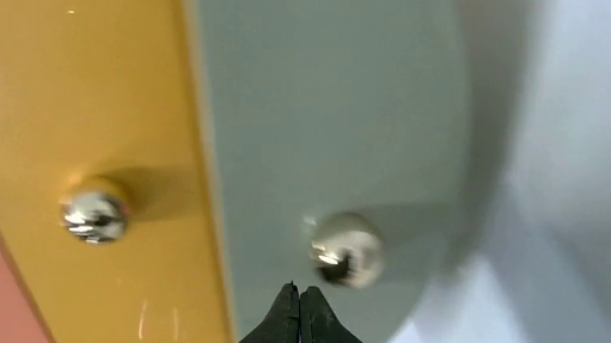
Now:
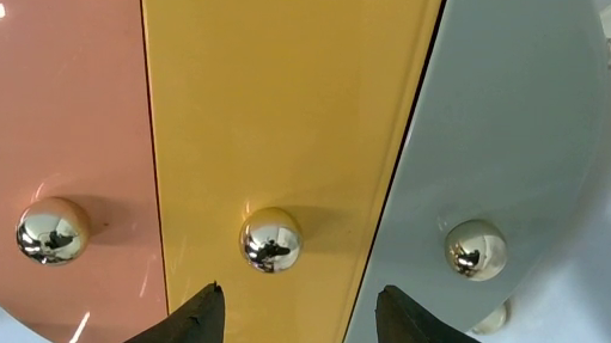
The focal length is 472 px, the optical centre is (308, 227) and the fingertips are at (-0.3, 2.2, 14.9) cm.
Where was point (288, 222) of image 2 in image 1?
[114, 189]
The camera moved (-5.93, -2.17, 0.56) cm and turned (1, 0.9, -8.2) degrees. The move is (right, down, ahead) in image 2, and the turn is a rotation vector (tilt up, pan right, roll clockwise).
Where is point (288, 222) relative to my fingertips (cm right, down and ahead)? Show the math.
Match in image 1: (114, 189)
Lens distortion: small
Without the rotation = (114, 189) rotated by (-1, -0.9, 8.2) degrees = (113, 169)
Disparity in x = 113 - 288 = -175 px
Pixels from centre = 113 - 308 = -195 px
Depth = (focal length * move right - pixels from centre * move ahead) / disparity = (472 * (-5.93) - (-195) * 0.56) / (-175) = (-2798.96 - (-109.2)) / (-175) = -2689.76 / (-175) = 15.4 cm
Right of the camera = (x - centre x) * depth / focal length = (288 - 308) * 15.4 / 472 = -0.7 cm
Down from the camera = (y - centre y) * depth / focal length = (222 - 227) * 15.4 / 472 = -0.2 cm
Offset = (right, down, depth) - fingertips = (-0.7, -0.2, 15.4) - (-0.3, 2.2, 14.9) = (-0.4, -2.4, 0.5) cm
Between the fingers? no
